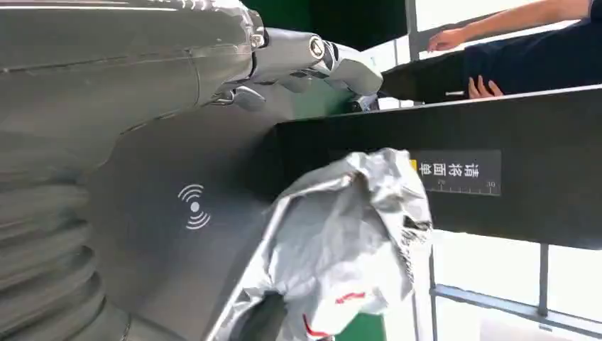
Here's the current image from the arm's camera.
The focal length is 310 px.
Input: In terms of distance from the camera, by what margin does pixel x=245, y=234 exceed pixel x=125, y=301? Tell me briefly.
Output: Approximately 7.7cm.
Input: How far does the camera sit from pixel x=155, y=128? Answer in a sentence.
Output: Its depth is about 23.8cm.
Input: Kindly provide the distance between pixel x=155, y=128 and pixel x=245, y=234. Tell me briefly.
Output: approx 12.4cm
